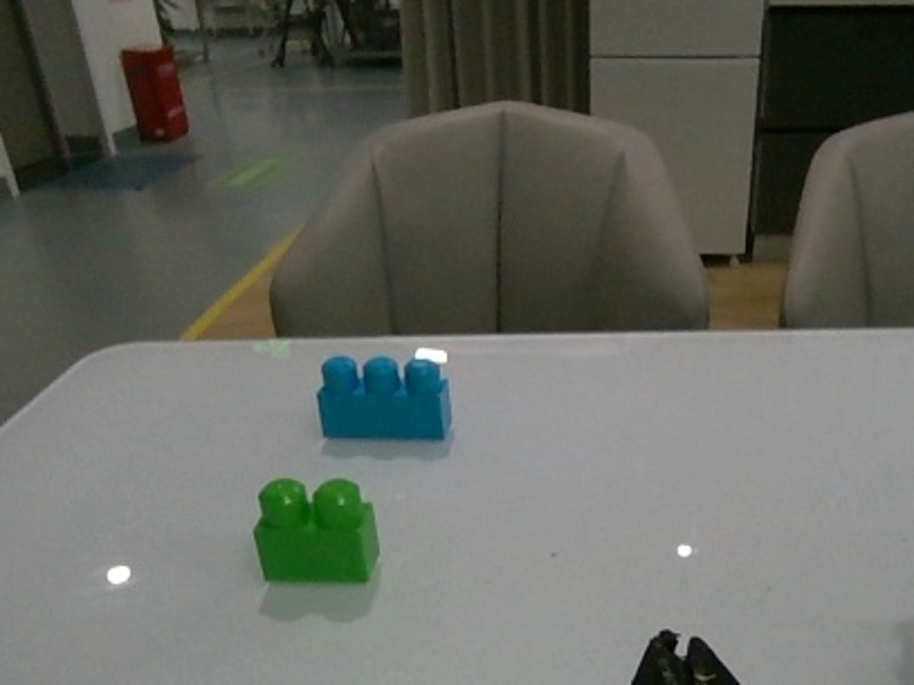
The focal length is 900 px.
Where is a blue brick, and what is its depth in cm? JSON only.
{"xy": [385, 405], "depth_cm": 67.8}
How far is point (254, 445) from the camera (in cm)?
69.6
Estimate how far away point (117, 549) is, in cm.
57.7
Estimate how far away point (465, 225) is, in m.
1.043
